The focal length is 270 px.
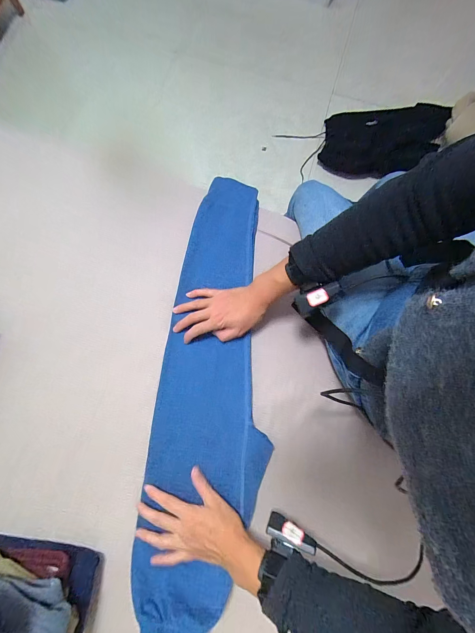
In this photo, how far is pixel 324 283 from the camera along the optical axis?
393 mm

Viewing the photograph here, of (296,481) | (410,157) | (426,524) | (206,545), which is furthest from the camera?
(410,157)

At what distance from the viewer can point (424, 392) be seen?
0.21 m

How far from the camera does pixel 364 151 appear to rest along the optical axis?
3.738 feet

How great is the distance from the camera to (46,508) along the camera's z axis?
0.45m

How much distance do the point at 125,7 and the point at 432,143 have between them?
1.25 m

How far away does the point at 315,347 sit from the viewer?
509mm

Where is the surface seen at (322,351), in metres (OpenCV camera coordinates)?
(0.160, 0.067, 0.507)

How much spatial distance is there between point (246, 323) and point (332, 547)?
0.37 m

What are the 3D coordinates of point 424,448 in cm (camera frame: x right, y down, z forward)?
(12.7, 9.0, 18.2)

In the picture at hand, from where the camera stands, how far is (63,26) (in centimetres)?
100.4

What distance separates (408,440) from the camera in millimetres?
196

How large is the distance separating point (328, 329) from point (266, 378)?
0.466ft

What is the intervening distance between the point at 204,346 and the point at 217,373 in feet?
0.17

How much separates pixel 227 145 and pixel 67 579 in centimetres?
132.3

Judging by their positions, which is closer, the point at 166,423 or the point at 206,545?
the point at 206,545

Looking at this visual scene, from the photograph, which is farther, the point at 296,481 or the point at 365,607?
the point at 296,481

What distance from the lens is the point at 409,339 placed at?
243 millimetres

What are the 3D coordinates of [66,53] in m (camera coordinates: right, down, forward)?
(-0.663, -1.020, 1.038)

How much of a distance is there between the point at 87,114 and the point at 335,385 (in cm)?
169.5

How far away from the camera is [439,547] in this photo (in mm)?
142

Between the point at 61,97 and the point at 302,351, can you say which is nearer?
the point at 302,351

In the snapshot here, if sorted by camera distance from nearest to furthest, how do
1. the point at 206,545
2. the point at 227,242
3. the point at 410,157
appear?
the point at 206,545, the point at 227,242, the point at 410,157
